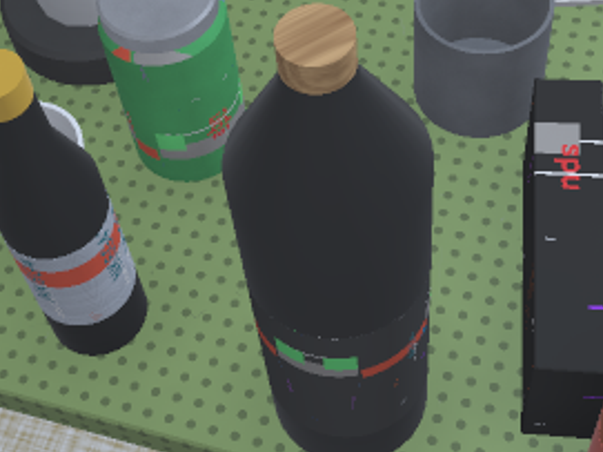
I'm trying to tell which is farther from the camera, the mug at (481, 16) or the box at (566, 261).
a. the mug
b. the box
a
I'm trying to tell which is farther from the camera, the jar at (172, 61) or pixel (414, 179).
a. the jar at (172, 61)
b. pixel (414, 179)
a
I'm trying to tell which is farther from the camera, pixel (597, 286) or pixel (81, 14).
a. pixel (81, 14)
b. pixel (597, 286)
a
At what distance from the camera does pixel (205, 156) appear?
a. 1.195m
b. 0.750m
b
